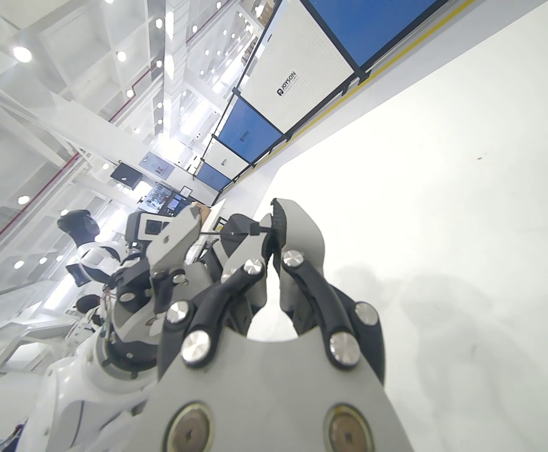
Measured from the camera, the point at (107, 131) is 344.8 centimetres away.
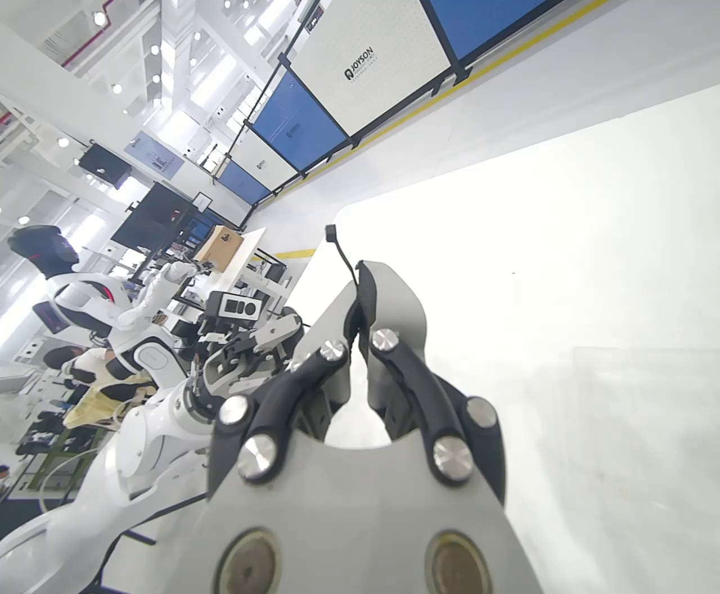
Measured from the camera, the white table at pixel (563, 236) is 28.7 centimetres away.
